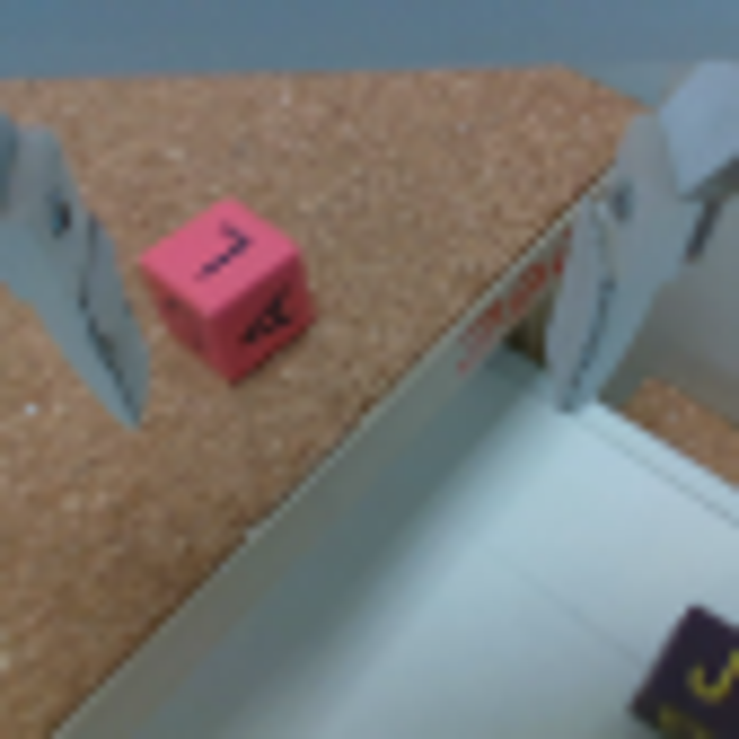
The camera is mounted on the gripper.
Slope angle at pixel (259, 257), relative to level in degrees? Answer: 1
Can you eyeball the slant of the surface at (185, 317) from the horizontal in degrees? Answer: 88
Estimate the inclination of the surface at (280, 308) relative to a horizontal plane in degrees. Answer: 87
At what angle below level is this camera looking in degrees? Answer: 57
